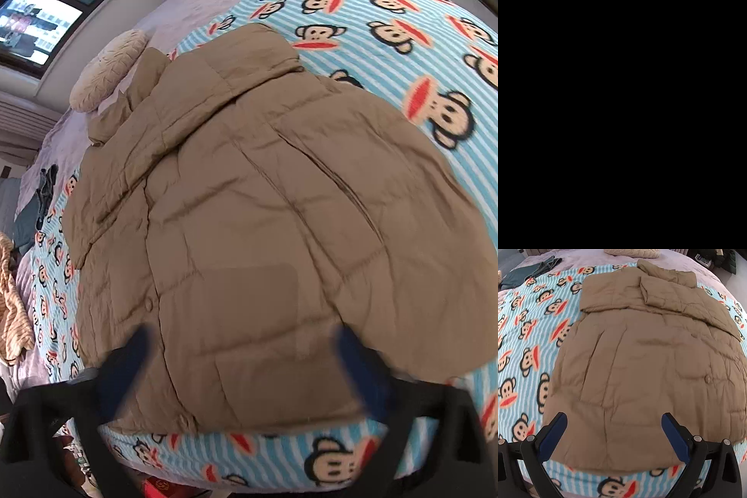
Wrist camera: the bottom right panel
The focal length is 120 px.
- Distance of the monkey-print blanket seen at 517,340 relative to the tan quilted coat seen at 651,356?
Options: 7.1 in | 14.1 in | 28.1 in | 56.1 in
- 14.1 in
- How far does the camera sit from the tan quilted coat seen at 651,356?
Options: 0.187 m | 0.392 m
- 0.187 m
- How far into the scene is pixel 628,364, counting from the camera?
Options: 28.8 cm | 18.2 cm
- 18.2 cm
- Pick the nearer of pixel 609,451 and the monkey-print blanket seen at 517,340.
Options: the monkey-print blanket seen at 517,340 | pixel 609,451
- pixel 609,451
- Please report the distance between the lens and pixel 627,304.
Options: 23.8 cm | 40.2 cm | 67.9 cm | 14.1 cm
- 23.8 cm
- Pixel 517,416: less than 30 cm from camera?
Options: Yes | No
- Yes
